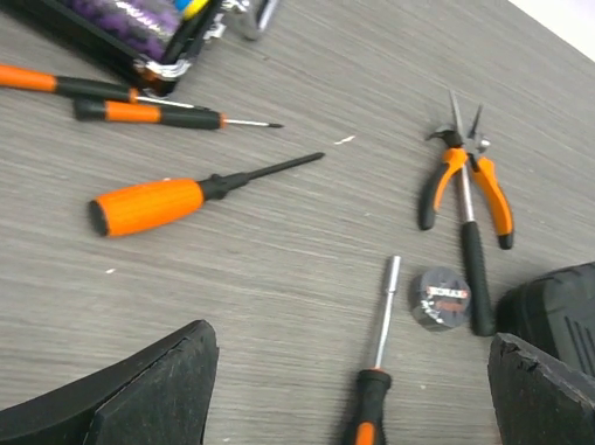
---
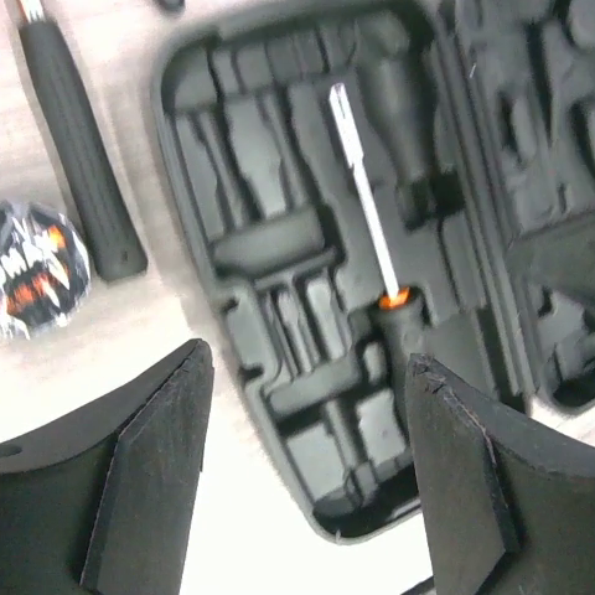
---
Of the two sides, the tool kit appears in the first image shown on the left.
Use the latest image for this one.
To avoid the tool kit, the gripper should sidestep left.
